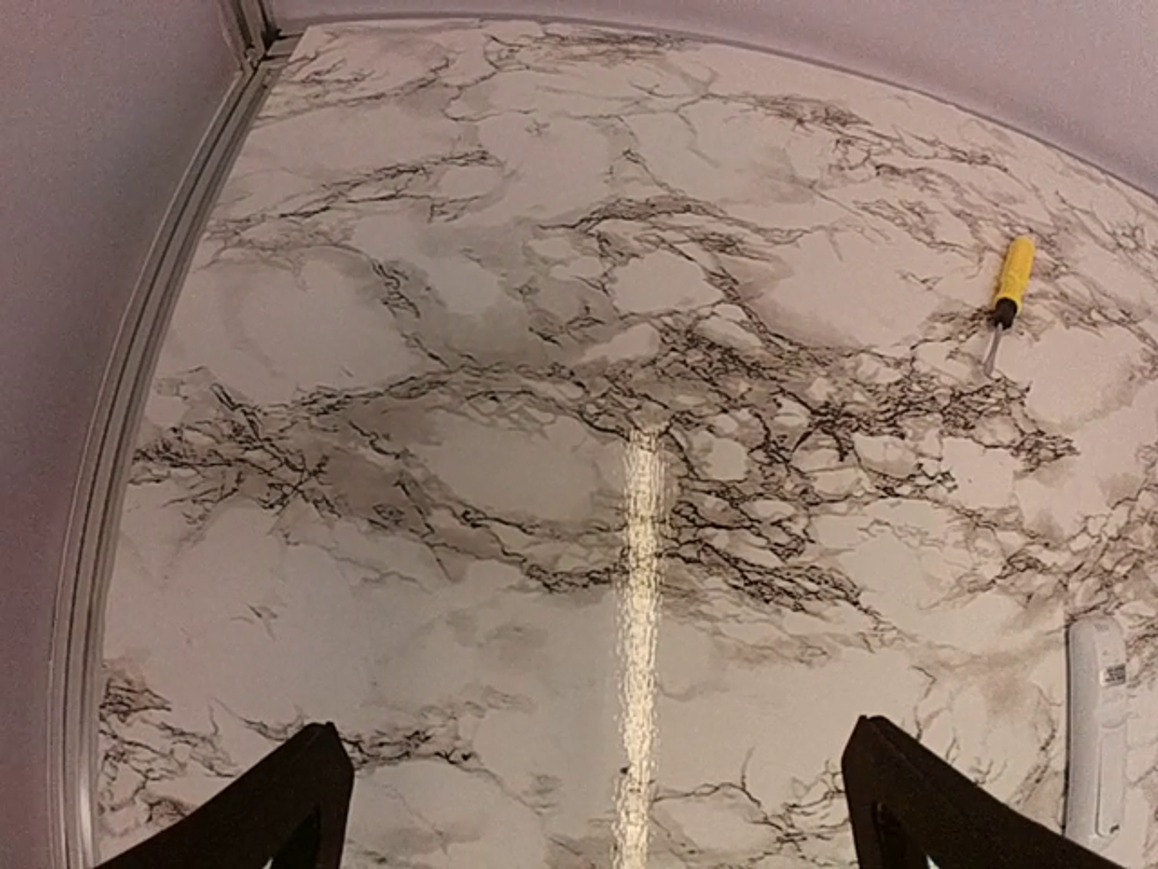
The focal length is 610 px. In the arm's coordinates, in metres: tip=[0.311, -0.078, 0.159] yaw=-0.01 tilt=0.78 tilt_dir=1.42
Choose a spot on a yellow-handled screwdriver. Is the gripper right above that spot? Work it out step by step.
Yellow-handled screwdriver: at (1019, 257)
Spot straight below the gripper: (549, 706)
Error right in the picture ≈ 0.319 m
Error up in the picture ≈ 0.253 m
Picture right, in the arm's axes = (cos(yaw), sin(yaw)) = (cos(-0.01), sin(-0.01)) = (1.000, -0.010)
Picture up, in the arm's axes = (-sin(yaw), cos(yaw)) = (0.010, 1.000)
Move = error right × picture right + error up × picture up = 0.319 × (1.000, -0.010) + 0.253 × (0.010, 1.000) = (0.322, 0.250) m
Goal = tip + move = (0.311, -0.078) + (0.322, 0.250) = (0.633, 0.172) m
Distance to move = √(0.322² + 0.250²) = 0.408 m
Lined up (within 0.02 m)? 0.408 ≥ 0.02, so no
